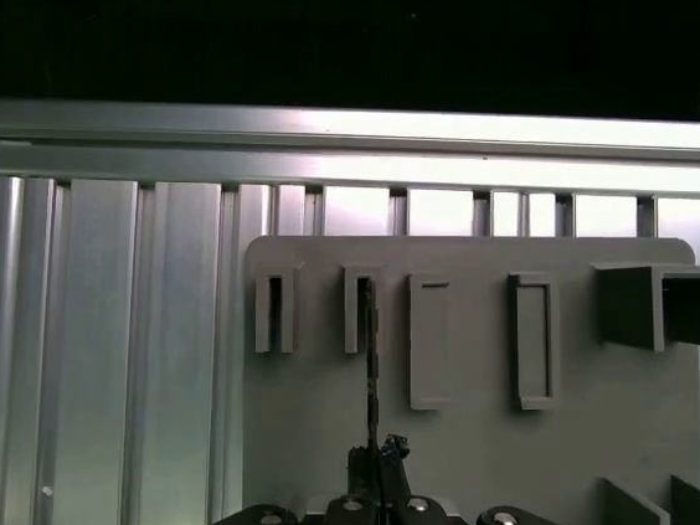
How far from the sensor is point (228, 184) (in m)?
0.227

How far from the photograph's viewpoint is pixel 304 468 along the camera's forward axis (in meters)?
0.219

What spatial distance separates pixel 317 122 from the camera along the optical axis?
0.749 feet

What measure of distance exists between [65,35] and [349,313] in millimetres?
1064

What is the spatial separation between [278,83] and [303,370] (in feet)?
2.868

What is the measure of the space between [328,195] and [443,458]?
13.0 cm

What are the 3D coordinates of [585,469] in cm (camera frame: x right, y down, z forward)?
(10.6, 9.3, 22.3)

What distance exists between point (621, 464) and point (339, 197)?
0.176 metres

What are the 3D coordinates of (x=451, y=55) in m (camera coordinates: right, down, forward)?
(0.207, -0.425, 1.005)

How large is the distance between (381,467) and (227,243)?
0.126 m

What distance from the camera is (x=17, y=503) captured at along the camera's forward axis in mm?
218

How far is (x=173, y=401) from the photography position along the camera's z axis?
222 mm

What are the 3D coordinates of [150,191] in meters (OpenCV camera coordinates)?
(-0.093, -0.033, 0.226)

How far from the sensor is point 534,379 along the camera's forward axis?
8.44 inches

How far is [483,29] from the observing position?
1012mm

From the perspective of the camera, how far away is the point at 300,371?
22.0 centimetres

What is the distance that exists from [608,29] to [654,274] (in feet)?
3.457

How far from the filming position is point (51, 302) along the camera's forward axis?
0.221 metres
